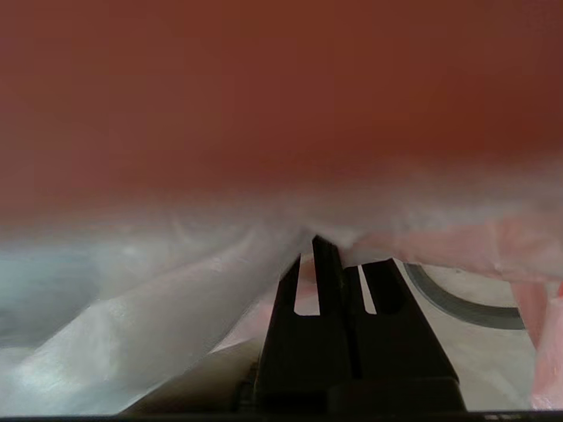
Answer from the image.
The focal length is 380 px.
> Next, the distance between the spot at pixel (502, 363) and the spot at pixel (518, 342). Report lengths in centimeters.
Roughly 3.7 cm in a straight line.
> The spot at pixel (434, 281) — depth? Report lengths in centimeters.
It's roughly 40.2 cm from the lens.
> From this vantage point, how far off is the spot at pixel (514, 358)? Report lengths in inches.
I'd estimate 17.3 in.
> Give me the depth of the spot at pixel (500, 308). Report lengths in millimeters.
About 409 mm from the camera.
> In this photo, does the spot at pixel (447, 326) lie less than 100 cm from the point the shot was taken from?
Yes
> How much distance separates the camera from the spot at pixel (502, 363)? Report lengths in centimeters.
It's roughly 44.5 cm from the lens.
